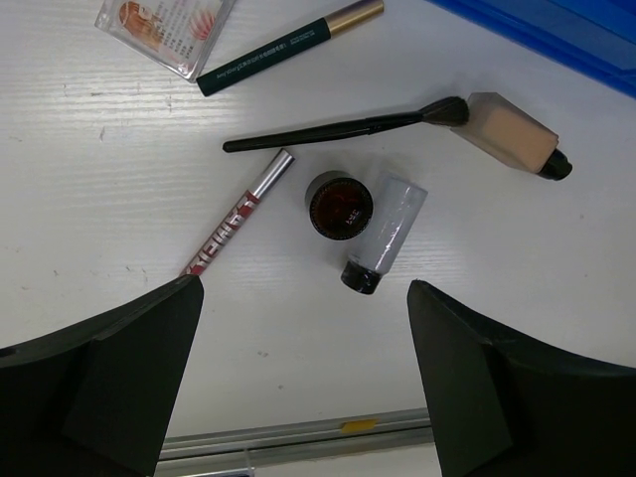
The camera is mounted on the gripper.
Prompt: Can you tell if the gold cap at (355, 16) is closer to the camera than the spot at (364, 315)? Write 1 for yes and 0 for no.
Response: 1

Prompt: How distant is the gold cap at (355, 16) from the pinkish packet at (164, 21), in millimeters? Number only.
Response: 119

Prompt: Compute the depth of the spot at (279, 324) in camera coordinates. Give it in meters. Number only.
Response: 0.334

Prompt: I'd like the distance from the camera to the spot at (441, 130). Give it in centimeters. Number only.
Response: 29.7

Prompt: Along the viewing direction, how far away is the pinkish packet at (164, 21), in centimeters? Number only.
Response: 23.4

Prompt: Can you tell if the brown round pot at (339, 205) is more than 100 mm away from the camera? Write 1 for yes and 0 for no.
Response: 1

